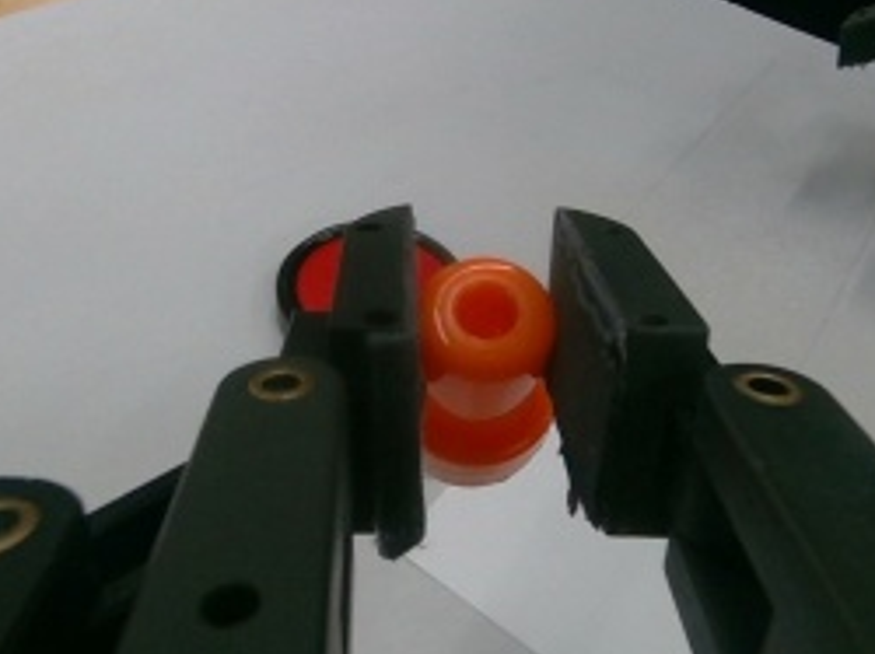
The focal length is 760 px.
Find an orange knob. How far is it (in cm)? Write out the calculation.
Pixel: (484, 302)
Edge pixels: (488, 260), (488, 480)
Apparent size = 480 - 260 = 220 px
Physical size ≈ 3.3 cm
Distance = focal length · physical size / apparent size = 760 · 3.3 / 220 = 11.4 cm
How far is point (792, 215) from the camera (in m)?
0.35
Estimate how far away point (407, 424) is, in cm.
8.3
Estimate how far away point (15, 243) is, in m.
0.27
